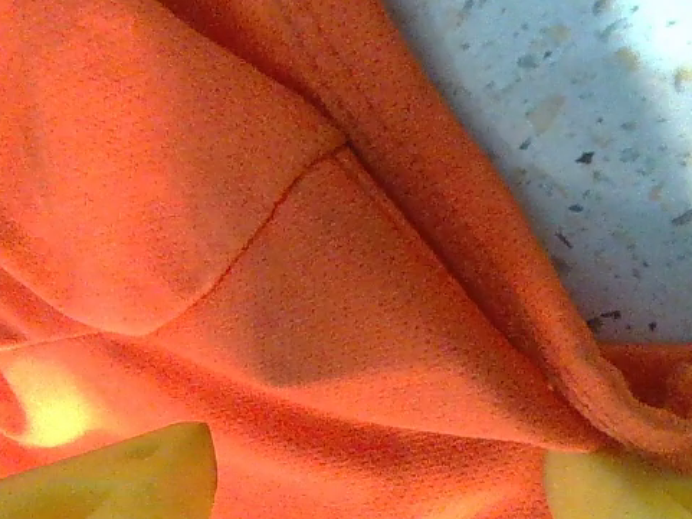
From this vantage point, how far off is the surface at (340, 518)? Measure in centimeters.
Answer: 12.1 centimeters.
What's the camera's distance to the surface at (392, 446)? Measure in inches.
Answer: 4.2 inches.
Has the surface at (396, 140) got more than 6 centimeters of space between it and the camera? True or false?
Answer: True.
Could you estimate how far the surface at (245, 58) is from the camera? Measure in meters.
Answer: 0.088 meters.
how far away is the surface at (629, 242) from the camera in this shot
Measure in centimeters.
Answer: 6.9 centimeters.
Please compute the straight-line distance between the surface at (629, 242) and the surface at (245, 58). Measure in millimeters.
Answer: 62 millimeters.
